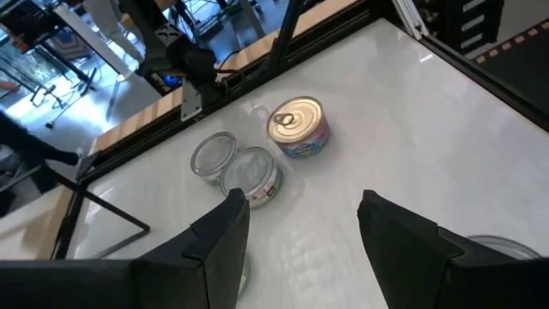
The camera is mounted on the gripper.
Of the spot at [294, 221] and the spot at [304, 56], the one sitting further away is the spot at [304, 56].
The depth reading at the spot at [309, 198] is 35.6 cm.
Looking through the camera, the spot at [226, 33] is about 256.4 cm away.
